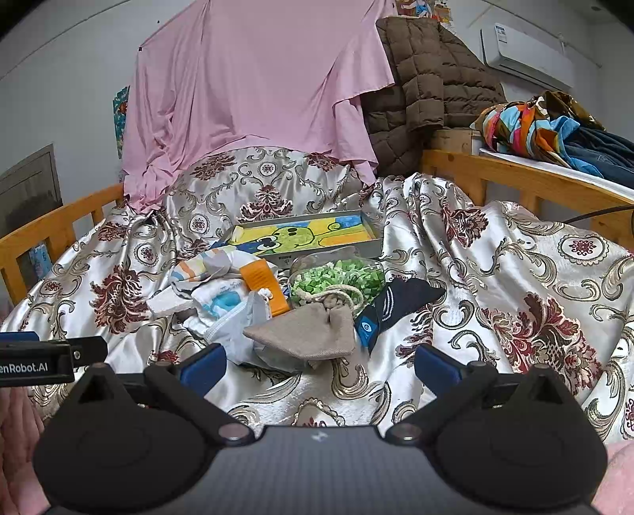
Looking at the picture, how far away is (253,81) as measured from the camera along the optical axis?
105.6cm

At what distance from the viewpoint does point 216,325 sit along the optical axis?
0.338 meters

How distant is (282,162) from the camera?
2.896ft

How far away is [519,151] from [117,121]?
1612 mm

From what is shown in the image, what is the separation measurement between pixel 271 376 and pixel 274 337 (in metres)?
0.075

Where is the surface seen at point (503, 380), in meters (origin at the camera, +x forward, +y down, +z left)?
(0.077, 0.034, -0.059)

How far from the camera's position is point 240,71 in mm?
1026

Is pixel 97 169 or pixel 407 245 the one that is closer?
pixel 407 245

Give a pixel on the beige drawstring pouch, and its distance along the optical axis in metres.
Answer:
(309,331), 0.296 metres

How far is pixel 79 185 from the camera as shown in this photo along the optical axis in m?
1.132

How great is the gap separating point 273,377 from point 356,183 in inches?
29.26

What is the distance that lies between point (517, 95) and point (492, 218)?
1632mm

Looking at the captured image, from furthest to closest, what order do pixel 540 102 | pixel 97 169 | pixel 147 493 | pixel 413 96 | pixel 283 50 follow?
1. pixel 97 169
2. pixel 283 50
3. pixel 413 96
4. pixel 540 102
5. pixel 147 493

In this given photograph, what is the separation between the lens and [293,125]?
3.761 ft

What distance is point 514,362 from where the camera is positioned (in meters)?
0.264

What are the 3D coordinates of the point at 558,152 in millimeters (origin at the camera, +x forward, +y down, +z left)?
(412, -250, -483)

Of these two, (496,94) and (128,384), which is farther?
(496,94)

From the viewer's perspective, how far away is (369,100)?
2.973 ft
